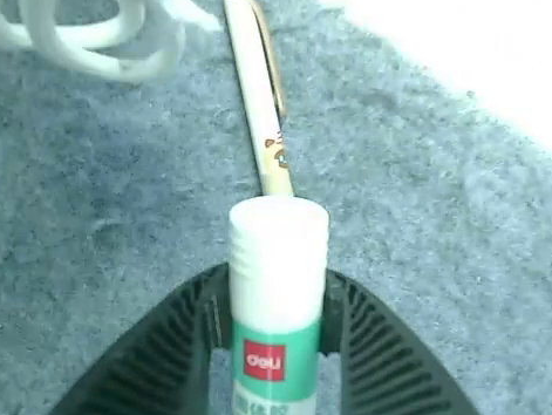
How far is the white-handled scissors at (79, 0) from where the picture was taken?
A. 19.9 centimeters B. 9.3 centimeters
A.
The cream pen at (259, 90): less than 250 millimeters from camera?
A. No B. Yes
B.
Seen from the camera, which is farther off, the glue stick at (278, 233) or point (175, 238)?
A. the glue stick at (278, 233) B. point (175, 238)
B.
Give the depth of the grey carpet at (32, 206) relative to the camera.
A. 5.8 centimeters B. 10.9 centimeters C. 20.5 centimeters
C.
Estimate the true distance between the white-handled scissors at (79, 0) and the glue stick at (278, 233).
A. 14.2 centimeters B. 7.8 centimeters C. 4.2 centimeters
A.
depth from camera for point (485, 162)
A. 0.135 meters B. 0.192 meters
B.
